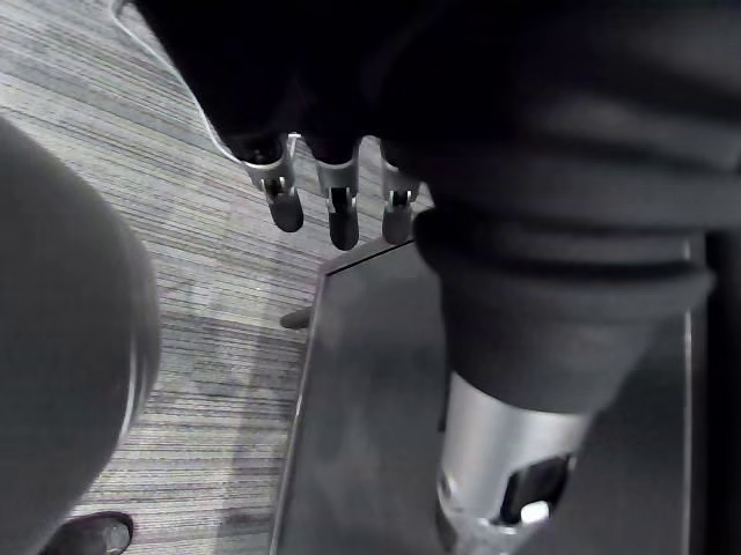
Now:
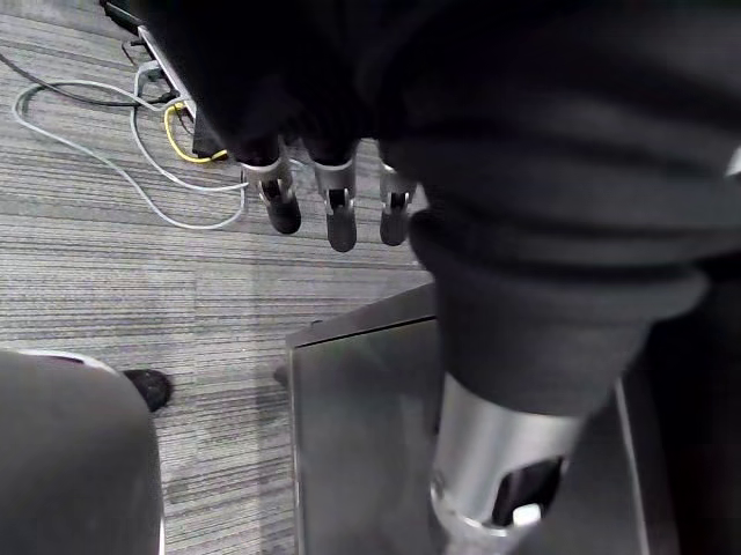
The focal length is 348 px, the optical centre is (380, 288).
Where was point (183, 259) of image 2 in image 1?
[224, 189]
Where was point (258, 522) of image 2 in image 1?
[231, 454]
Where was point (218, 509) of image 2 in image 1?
[197, 430]
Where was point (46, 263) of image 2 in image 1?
[100, 154]
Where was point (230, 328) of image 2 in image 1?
[251, 266]
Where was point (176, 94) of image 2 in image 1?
hidden
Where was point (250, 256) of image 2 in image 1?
hidden
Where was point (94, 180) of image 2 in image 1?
[163, 94]
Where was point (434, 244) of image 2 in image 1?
on the gripper
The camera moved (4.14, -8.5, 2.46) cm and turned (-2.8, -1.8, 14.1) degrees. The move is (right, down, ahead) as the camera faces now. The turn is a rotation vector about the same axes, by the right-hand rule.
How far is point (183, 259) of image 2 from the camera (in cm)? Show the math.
Same point in image 1: (224, 189)
Lens distortion: small
With the camera's turn undone = (224, 189) rotated by (2.8, 1.8, -14.1) degrees = (214, 212)
Disparity in y = 212 - 259 = -47 px
Pixels from centre = 212 - 288 = -76 px
Depth = (focal length × move down - pixels from centre × move ahead) / disparity = (348 × (-8.5) - (-76) × 2.46) / (-47) = (-2958 - (-186.96)) / (-47) = -2771.04 / (-47) = 59.0 cm
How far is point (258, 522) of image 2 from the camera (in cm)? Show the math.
Same point in image 1: (231, 454)
Lens distortion: small
With the camera's turn undone = (231, 454) rotated by (2.8, 1.8, -14.1) degrees = (288, 461)
Disparity in y = 461 - 522 = -61 px
Pixels from centre = 461 - 288 = 173 px
Depth = (focal length × move down - pixels from centre × move ahead) / disparity = (348 × (-8.5) - 173 × 2.46) / (-61) = (-2958 - 425.58) / (-61) = -3383.58 / (-61) = 55.5 cm
